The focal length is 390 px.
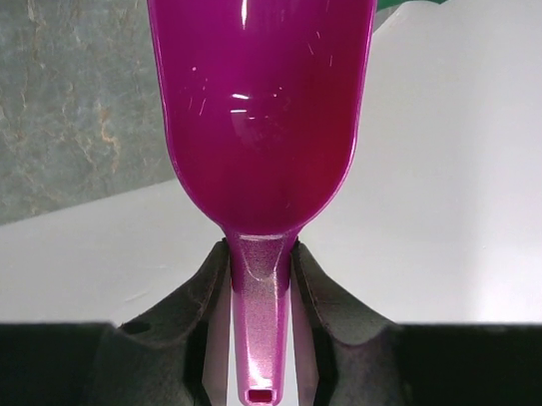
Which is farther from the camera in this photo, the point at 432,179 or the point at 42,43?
the point at 432,179

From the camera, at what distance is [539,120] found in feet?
1.78

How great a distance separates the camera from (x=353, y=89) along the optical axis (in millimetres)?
111

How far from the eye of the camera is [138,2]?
1.045 feet

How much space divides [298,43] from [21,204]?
1.753 feet

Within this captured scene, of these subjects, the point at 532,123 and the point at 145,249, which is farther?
the point at 145,249

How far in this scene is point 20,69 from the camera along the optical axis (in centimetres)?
31.4

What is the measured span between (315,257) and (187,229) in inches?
11.55

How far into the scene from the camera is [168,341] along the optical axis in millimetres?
60

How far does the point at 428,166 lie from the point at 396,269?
0.21 m

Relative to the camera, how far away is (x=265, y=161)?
0.12 meters

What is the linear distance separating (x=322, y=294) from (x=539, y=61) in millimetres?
597

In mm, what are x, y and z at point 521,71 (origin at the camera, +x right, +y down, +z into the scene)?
(351, -185, 539)

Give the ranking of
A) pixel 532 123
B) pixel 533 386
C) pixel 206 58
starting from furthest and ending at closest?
1. pixel 532 123
2. pixel 206 58
3. pixel 533 386

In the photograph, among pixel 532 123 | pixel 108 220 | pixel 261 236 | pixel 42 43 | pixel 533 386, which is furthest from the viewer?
pixel 108 220

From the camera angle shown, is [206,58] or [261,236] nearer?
[206,58]

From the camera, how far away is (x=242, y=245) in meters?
0.13

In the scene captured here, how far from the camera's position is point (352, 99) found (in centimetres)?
11.2

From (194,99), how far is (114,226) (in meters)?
0.60

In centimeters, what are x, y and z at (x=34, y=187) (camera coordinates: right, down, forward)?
(-30.0, -2.0, 48.9)

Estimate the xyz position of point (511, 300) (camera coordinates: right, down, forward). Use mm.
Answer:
(389, 158, 631)

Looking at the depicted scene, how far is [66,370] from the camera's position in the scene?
32 mm

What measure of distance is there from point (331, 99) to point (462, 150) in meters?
0.58
